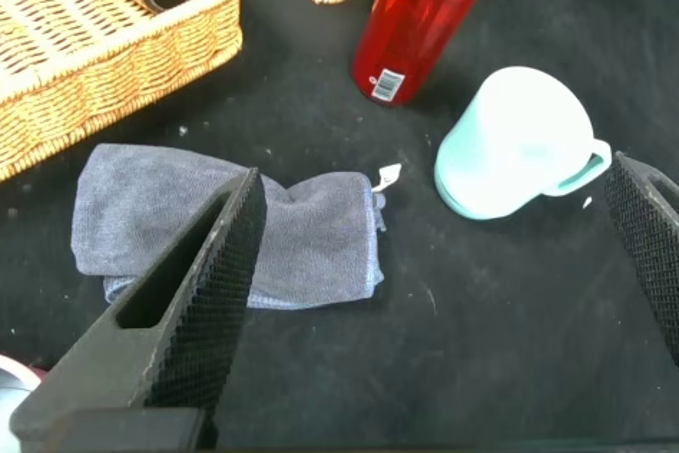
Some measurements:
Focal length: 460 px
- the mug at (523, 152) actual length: 0.11 metres
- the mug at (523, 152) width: 0.08 metres
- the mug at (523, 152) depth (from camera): 0.28 metres
